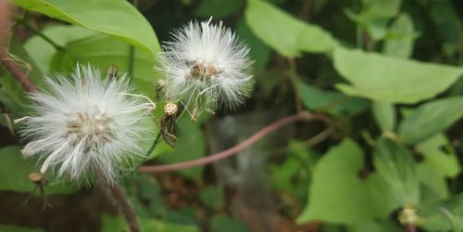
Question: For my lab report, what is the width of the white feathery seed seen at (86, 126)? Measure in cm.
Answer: 2.2

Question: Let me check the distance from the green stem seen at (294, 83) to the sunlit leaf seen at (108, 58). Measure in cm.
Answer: 8.0

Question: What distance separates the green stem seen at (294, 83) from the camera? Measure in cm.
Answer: 23.0

